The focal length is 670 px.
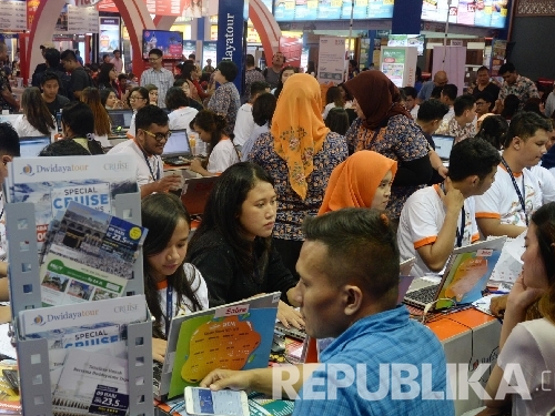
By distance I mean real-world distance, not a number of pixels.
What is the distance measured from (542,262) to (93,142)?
3.72 meters

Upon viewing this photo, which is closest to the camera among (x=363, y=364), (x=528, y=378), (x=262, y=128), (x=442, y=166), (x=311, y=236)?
(x=363, y=364)

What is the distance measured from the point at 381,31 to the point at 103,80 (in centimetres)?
688

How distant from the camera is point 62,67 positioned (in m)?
9.84

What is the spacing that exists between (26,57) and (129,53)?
24.0 feet

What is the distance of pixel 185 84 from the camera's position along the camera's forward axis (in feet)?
30.2

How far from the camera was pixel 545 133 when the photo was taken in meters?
4.29

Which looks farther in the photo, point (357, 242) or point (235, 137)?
point (235, 137)

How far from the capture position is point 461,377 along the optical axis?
304 cm

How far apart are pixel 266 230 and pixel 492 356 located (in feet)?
4.13

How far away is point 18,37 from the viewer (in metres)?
16.2

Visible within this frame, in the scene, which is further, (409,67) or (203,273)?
(409,67)

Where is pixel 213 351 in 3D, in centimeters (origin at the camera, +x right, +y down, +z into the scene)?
(-21, 46, 212)

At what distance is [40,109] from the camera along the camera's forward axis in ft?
19.1

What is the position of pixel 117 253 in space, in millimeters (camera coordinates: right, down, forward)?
(-359, 102, 1462)

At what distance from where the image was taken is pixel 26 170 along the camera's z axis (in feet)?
4.44

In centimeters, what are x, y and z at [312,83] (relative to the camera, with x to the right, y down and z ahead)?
(22, -81, 439)

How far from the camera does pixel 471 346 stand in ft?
10.3

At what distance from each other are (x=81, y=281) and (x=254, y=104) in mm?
4574

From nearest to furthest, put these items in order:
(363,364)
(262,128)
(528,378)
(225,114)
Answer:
(363,364), (528,378), (262,128), (225,114)

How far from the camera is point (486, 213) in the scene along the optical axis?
169 inches

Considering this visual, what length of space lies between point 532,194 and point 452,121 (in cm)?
342

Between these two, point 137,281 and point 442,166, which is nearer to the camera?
point 137,281
